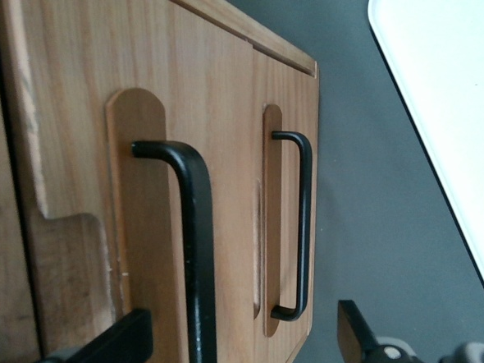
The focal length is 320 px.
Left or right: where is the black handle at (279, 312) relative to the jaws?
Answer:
Right
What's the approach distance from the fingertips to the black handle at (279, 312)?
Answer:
13.0 cm
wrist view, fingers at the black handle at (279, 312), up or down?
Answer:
Down
